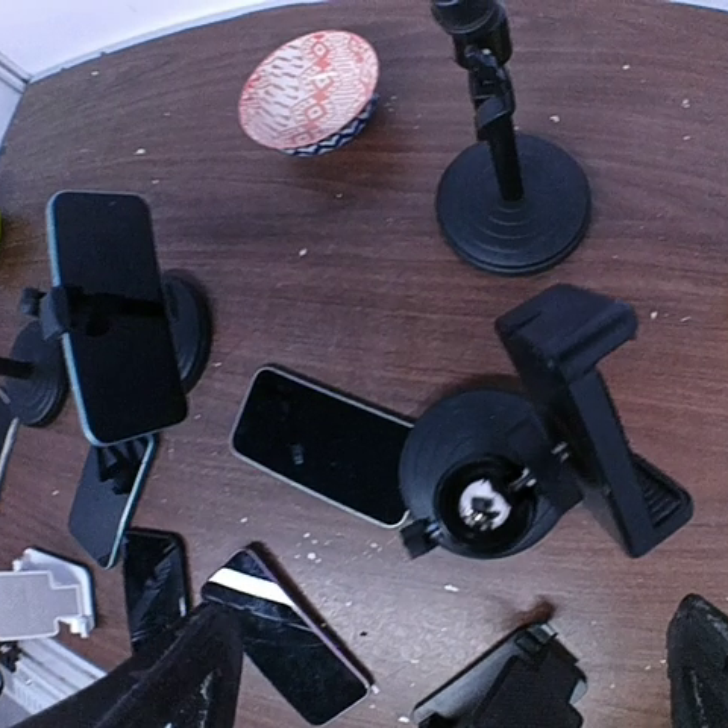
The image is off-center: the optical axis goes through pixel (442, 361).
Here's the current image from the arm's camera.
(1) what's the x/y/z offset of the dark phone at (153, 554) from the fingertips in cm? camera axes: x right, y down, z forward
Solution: (-24.5, 10.9, 27.5)
